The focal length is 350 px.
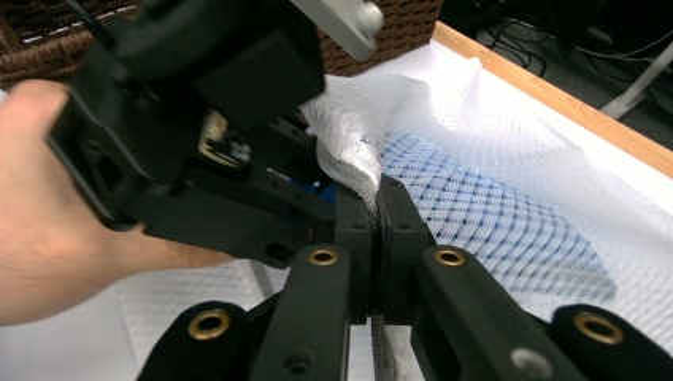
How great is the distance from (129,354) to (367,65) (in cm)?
31.7

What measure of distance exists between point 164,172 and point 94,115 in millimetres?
17

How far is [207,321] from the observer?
7.1cm

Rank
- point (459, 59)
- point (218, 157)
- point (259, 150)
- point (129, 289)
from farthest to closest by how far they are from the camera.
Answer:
point (459, 59)
point (129, 289)
point (259, 150)
point (218, 157)

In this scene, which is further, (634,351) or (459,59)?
(459,59)

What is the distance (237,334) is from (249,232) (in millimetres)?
30

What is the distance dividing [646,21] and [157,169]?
6.567ft

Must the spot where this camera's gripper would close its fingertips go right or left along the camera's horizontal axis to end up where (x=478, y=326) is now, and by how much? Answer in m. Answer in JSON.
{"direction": "right", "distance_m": 0.017}

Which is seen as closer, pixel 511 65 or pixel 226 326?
pixel 226 326

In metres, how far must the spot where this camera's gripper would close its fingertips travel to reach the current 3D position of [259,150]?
0.055

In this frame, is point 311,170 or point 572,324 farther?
point 311,170

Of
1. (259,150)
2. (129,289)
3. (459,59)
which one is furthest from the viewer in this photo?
(459,59)

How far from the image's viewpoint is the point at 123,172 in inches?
2.79

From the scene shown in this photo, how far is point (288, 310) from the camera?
6.8cm

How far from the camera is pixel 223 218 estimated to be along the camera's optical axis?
0.277 feet

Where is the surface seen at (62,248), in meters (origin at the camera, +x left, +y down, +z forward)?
(0.083, 0.018, 0.104)

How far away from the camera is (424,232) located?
0.092m

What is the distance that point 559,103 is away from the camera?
1.242 feet

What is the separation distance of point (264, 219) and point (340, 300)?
0.031 meters

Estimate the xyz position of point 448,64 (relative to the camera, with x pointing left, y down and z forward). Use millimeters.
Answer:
(-125, -140, 382)

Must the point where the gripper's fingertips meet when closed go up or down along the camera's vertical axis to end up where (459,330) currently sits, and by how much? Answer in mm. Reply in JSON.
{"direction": "down", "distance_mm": 20}

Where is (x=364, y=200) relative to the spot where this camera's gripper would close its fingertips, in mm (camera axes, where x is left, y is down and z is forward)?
(-1, -3, 2)

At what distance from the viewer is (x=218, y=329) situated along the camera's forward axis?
6.7 centimetres

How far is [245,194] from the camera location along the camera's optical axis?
0.285 feet

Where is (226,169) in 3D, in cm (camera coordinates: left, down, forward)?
(2.8, -0.5, 8.7)

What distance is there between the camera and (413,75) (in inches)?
14.47

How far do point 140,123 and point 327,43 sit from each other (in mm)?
263
